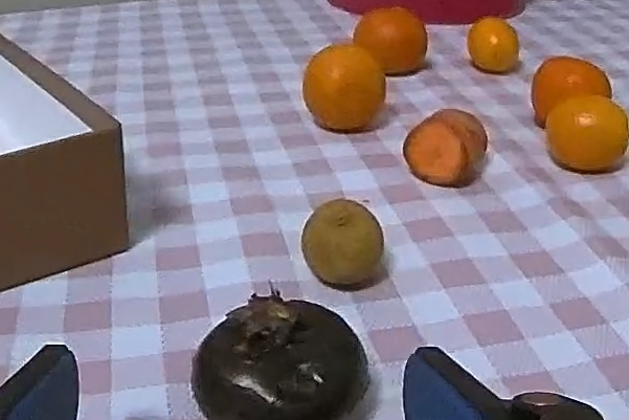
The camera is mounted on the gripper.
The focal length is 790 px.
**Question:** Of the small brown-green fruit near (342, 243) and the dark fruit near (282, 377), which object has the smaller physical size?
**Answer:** the small brown-green fruit

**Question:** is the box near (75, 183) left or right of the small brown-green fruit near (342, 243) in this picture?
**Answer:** left

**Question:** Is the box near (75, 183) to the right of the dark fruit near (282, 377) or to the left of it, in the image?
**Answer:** left

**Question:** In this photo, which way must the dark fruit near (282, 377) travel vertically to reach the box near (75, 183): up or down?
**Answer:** up

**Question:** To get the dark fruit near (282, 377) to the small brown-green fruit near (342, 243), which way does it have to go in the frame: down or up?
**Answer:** up

